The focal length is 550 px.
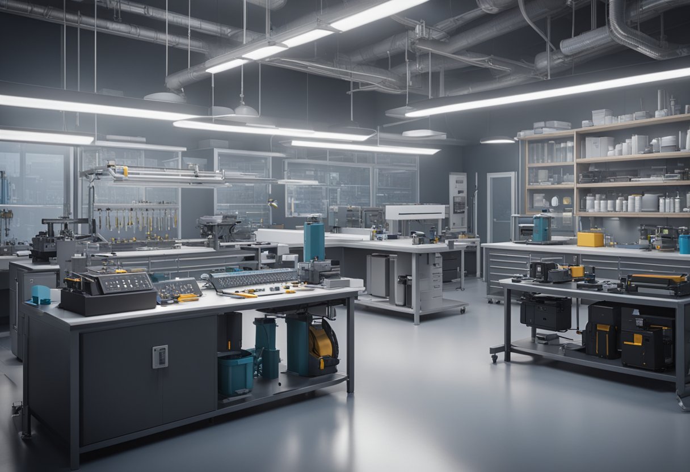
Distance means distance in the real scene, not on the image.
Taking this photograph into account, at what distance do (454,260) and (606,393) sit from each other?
17.1ft

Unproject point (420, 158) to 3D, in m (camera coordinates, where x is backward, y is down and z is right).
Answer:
(-11.35, -1.60, 1.55)

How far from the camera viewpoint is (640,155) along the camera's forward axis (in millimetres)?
7531

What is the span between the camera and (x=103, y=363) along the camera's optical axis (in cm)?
285

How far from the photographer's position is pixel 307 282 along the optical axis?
4.18 metres

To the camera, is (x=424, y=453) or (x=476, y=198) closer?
(x=424, y=453)

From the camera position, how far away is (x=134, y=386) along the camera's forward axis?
117 inches

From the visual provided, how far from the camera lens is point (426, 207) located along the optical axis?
8664 mm

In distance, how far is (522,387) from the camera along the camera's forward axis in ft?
13.5

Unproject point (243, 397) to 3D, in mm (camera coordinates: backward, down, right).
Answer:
(-3525, 1040, -654)

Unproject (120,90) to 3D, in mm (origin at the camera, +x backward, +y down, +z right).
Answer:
(-7852, -2082, -3210)

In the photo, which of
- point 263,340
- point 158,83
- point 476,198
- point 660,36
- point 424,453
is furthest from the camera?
point 476,198

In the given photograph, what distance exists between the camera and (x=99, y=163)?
7.56 metres

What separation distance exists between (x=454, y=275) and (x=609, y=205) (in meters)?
2.57

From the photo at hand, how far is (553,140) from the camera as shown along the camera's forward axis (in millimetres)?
9062

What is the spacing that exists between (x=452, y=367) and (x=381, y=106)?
24.2 ft

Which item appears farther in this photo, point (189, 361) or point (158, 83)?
point (158, 83)

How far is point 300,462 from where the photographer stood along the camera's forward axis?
113 inches

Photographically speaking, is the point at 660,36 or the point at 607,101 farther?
the point at 607,101

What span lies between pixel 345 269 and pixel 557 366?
139 inches

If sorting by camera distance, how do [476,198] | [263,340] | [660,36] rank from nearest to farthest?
[263,340] < [660,36] < [476,198]

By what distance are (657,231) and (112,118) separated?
7.46m

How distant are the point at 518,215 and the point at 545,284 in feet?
11.8
